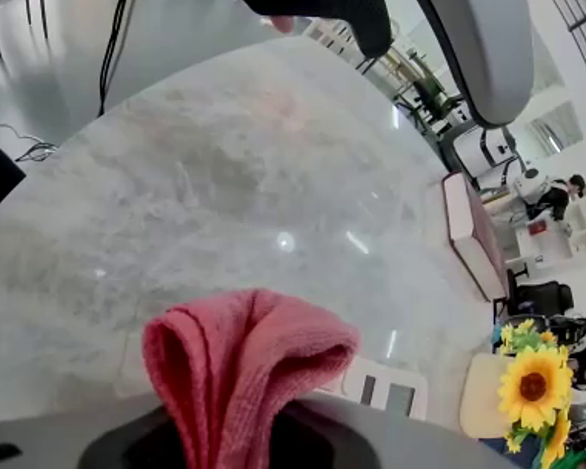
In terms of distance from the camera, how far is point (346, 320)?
7.15 inches

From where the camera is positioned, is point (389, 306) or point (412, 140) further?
point (412, 140)

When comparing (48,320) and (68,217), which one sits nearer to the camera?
(48,320)

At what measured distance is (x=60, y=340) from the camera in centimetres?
7.1

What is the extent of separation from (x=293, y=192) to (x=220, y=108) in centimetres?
9.8

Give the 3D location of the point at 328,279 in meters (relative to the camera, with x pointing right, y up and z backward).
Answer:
(0.029, -0.035, -0.185)

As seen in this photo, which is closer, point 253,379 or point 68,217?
point 253,379

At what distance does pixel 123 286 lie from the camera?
0.100 meters

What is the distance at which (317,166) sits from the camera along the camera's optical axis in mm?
228

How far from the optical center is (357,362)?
0.143 meters

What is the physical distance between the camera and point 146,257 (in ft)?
0.372

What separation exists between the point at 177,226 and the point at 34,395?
127 millimetres

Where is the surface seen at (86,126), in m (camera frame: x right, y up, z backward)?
(-0.136, 0.082, -0.116)

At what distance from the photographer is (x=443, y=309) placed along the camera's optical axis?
0.959 feet

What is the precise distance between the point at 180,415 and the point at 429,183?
47.2 centimetres

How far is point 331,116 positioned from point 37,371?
0.357 meters

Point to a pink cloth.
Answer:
(239,362)

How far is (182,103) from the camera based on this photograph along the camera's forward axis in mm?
167
